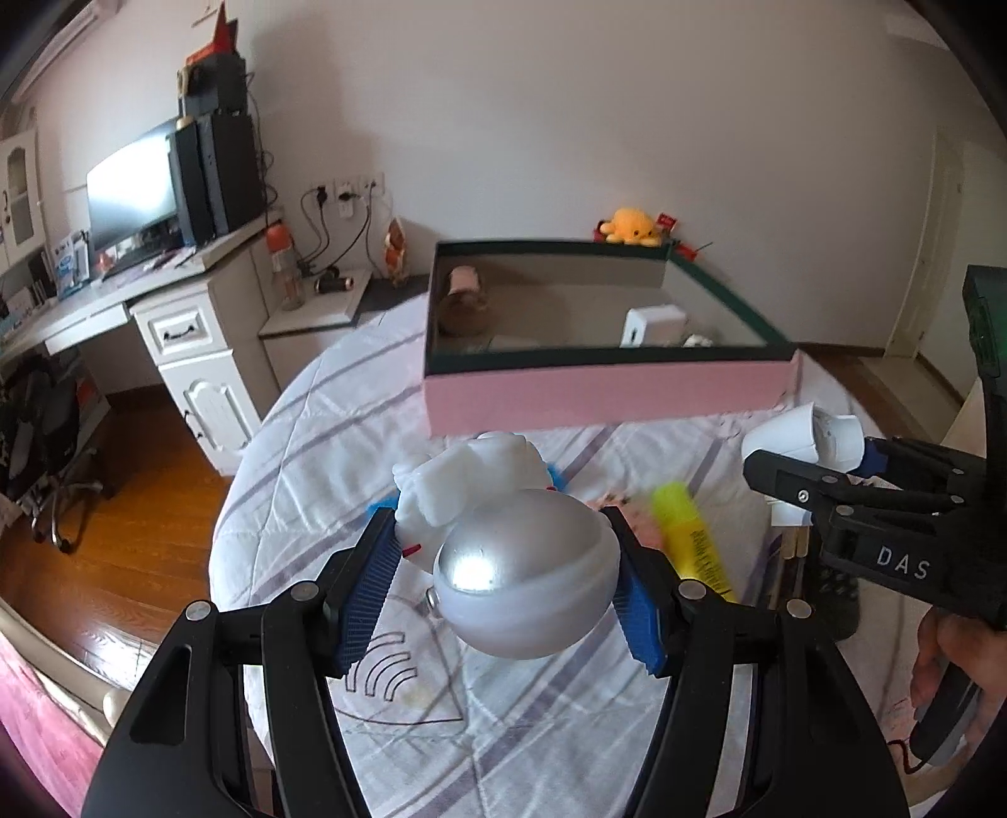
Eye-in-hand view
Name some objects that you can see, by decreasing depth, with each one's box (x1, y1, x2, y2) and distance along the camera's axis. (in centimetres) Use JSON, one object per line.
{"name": "orange plush toy", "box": [599, 208, 661, 247], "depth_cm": 108.8}
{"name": "plastic water bottle", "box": [266, 222, 305, 311], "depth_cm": 97.8}
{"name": "black speaker", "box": [196, 112, 265, 236], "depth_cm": 68.8}
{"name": "white charger", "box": [621, 305, 688, 347], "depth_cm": 28.7}
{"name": "pink box", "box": [423, 242, 797, 435], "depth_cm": 21.9}
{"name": "yellow highlighter", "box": [651, 482, 737, 602], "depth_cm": 16.7}
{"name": "white plush toy", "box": [393, 432, 553, 573], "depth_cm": 9.8}

